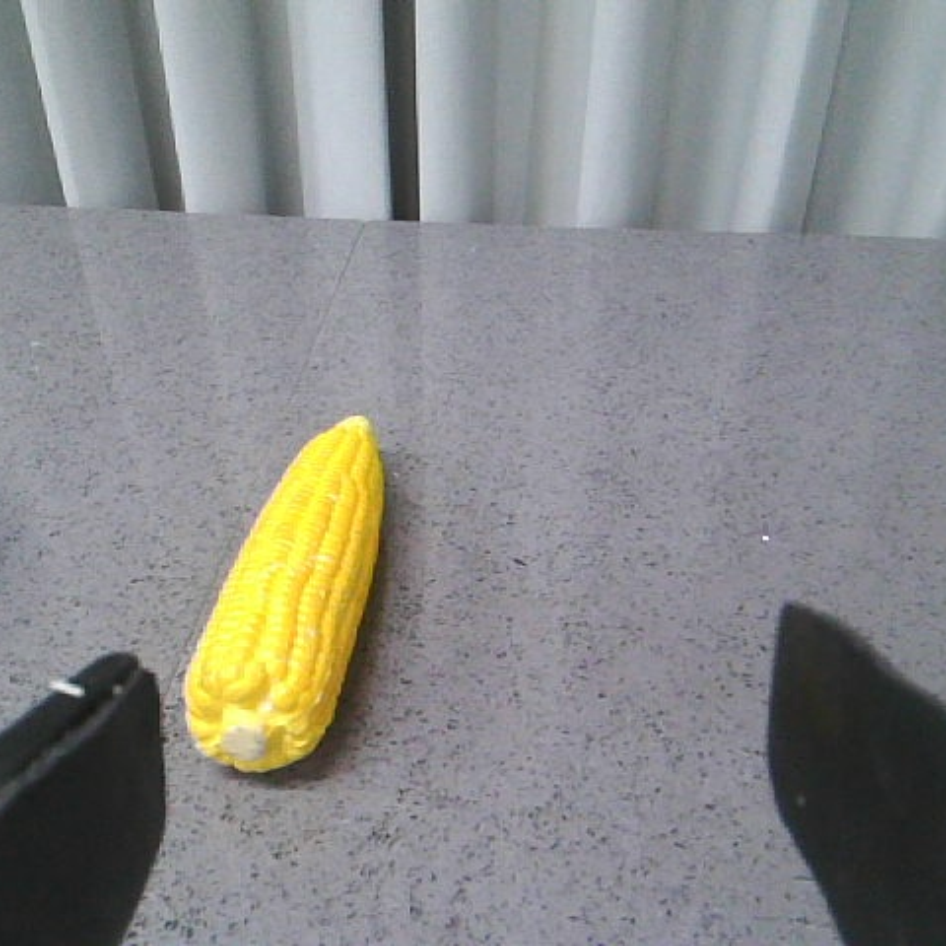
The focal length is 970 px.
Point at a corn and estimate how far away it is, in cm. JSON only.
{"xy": [269, 665], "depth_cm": 29.6}
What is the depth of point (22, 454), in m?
0.464
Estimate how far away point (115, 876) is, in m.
0.101
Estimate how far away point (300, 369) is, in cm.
52.9
